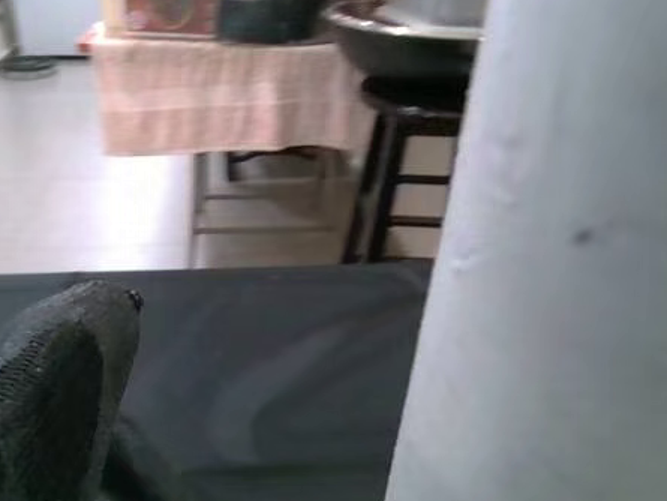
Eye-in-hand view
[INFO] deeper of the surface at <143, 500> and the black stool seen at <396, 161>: black stool seen at <396, 161>
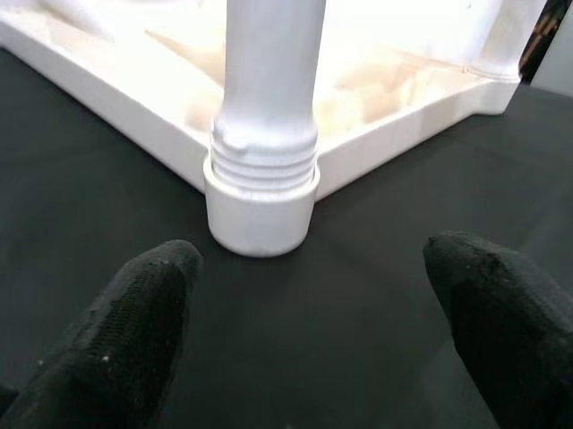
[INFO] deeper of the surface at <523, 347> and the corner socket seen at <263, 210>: corner socket seen at <263, 210>
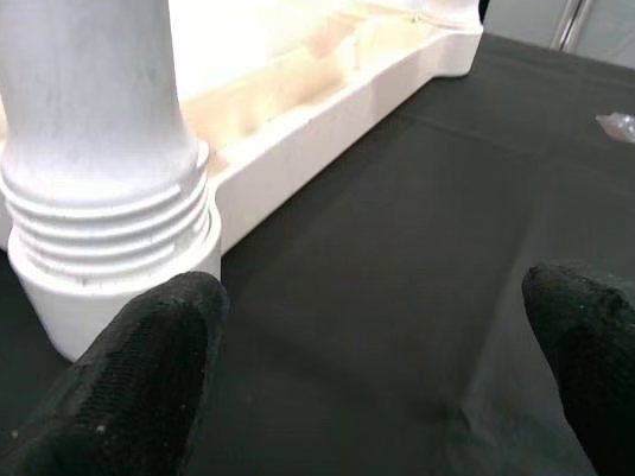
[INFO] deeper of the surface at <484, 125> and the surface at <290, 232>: surface at <484, 125>
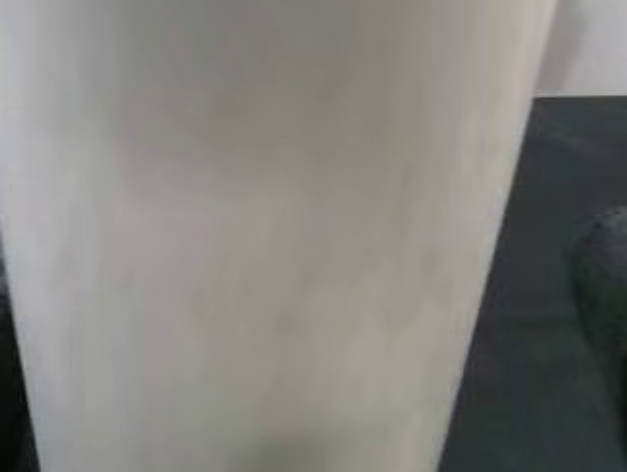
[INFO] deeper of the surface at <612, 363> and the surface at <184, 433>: surface at <612, 363>
